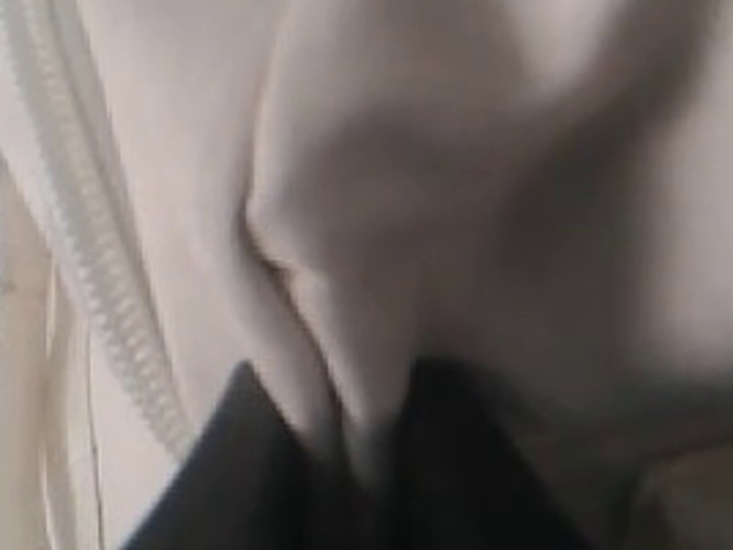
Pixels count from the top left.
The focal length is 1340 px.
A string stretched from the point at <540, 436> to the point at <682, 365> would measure 0.5 inches.
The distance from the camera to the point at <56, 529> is 11.0 inches.
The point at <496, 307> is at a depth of 4.4 inches.
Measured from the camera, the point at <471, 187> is 4.3 inches away.
